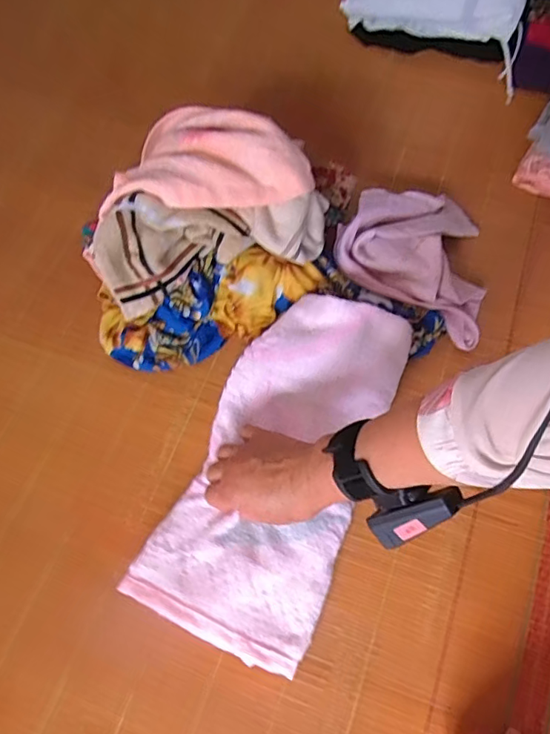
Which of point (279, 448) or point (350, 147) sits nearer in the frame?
point (279, 448)

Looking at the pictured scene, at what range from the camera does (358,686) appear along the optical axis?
46.4 centimetres

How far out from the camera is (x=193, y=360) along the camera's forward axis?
59.6 cm

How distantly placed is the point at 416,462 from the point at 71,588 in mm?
362

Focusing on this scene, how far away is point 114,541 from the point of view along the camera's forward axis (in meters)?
0.522

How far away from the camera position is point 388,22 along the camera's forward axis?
78.0 centimetres

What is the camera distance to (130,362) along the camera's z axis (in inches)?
23.50

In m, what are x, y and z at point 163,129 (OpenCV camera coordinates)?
(-0.130, -0.276, 0.605)

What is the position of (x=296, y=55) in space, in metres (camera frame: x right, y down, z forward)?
(0.033, -0.482, 0.807)

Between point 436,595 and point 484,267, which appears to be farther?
point 484,267

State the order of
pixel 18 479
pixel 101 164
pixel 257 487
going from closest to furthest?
1. pixel 257 487
2. pixel 18 479
3. pixel 101 164

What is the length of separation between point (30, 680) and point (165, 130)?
0.578 m

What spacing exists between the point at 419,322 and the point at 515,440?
30.5cm

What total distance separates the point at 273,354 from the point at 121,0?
676mm

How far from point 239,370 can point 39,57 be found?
667 mm

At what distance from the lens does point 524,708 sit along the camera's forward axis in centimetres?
45.3

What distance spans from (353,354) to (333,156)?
36.3 cm

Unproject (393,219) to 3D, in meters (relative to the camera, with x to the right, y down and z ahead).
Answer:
(0.139, -0.173, 0.612)

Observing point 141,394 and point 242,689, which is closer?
point 242,689

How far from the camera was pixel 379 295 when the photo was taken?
59.6cm

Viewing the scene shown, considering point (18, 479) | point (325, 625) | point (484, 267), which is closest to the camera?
point (325, 625)

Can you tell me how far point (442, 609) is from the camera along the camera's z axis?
19.01 inches

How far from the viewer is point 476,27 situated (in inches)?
29.62
